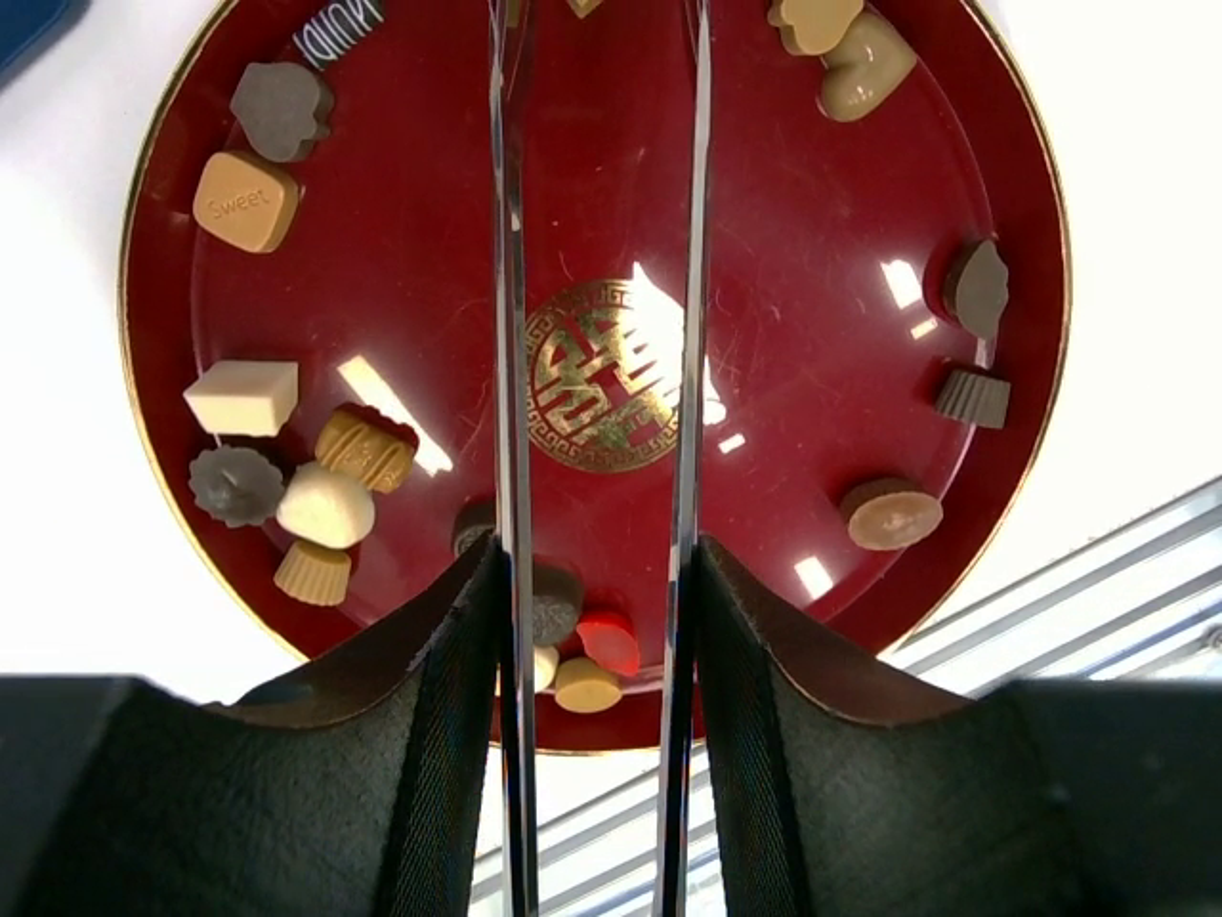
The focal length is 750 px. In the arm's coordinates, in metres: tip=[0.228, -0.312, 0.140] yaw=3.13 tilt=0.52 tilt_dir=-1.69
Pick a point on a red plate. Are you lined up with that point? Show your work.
Red plate: at (842, 220)
Where the gripper would land: (576, 391)
Error right in the image ≈ 0.088 m
Error up in the image ≈ 0.058 m
Image right, in the arm's axes = (cos(yaw), sin(yaw)) = (cos(3.13), sin(3.13)) = (-1.000, 0.012)
Image up, in the arm's axes = (-sin(yaw), cos(yaw)) = (-0.012, -1.000)
Move = error right × image right + error up × image up = 0.088 × (-1.000, 0.012) + 0.058 × (-0.012, -1.000) = (-0.089, -0.057) m
New position = tip + move = (0.228, -0.312) + (-0.089, -0.057) = (0.139, -0.369) m
Distance to move = √((-0.089)² + (-0.057)²) = 0.106 m
Lined up (within 0.02 m)? 0.106 ≥ 0.02, so no
